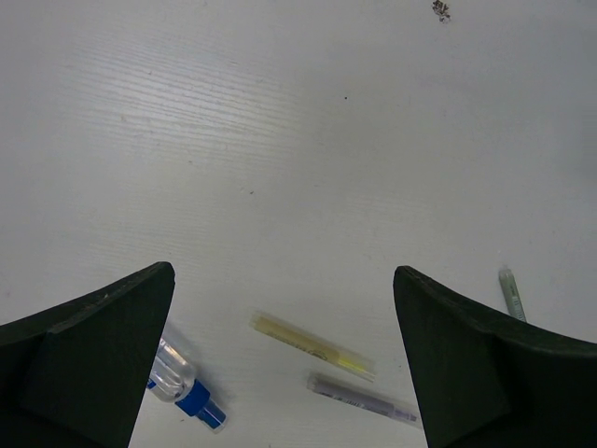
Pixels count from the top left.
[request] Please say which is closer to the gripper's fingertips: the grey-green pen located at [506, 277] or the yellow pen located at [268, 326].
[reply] yellow pen
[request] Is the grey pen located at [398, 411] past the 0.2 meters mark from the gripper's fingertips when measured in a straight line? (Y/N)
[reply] Y
